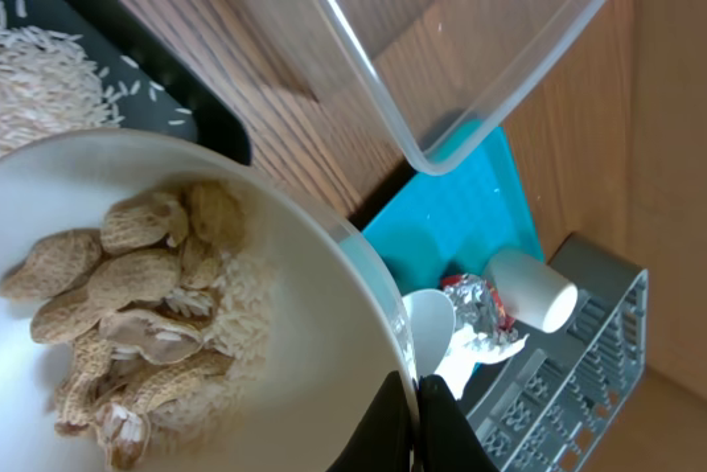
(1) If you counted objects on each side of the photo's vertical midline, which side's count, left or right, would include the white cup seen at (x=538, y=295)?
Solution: right
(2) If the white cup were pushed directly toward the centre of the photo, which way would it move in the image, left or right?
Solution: left
